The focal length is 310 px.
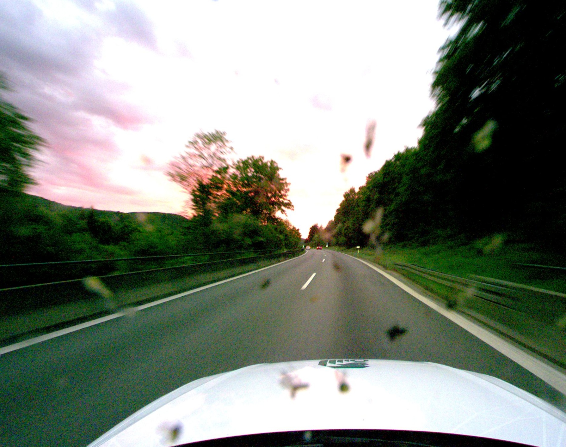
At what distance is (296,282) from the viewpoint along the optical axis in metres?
13.1

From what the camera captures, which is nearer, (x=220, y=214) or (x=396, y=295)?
(x=396, y=295)

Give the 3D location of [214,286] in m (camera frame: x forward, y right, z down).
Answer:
(12.58, -2.56, 2.43)

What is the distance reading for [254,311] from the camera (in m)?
7.41

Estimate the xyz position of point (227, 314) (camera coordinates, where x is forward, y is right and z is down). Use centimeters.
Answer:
(731, -122, 207)

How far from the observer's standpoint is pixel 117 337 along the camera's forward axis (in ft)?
18.9

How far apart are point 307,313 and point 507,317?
13.3 ft

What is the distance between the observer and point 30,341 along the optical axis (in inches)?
227

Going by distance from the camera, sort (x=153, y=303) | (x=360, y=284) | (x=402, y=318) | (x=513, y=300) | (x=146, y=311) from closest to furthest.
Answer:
1. (x=513, y=300)
2. (x=402, y=318)
3. (x=146, y=311)
4. (x=153, y=303)
5. (x=360, y=284)

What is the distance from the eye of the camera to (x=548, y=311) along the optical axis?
11.9 ft

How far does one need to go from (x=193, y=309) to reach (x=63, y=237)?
1737 inches

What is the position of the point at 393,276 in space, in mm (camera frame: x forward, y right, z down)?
(14168, 5392, 2549)

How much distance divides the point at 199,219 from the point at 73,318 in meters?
34.5

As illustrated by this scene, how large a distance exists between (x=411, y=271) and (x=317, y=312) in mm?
6863

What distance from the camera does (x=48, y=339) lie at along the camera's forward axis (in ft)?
19.3

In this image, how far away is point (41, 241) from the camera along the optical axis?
137 ft

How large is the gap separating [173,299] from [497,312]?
27.8ft

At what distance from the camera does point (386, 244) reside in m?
43.4

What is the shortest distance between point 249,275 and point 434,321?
39.3 ft

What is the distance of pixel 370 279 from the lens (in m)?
13.5

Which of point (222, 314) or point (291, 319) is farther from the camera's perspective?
point (222, 314)

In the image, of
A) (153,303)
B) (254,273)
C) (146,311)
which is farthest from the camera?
(254,273)

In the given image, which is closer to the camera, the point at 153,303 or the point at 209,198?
the point at 153,303
